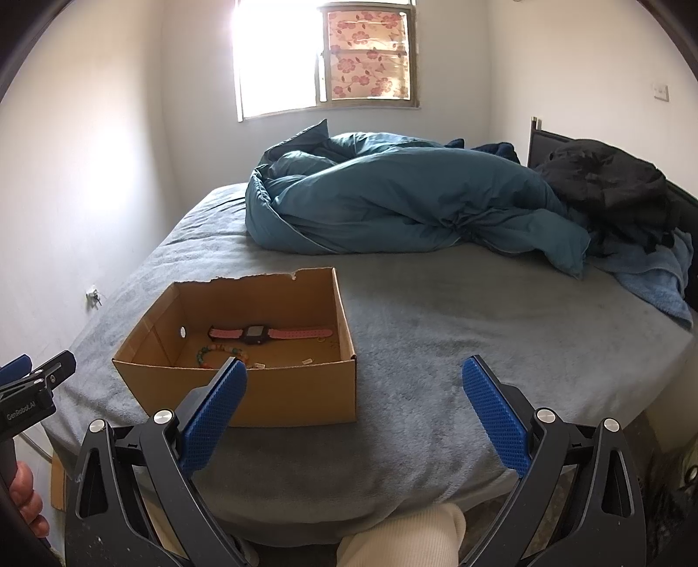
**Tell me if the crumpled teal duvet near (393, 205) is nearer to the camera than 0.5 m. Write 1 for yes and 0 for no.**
0

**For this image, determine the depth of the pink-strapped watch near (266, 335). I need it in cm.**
Approx. 42 cm

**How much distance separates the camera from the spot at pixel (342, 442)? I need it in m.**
Approx. 0.27 m

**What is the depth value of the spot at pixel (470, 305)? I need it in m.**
Approx. 0.50 m

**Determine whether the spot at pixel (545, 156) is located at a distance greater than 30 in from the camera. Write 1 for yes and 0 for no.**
1

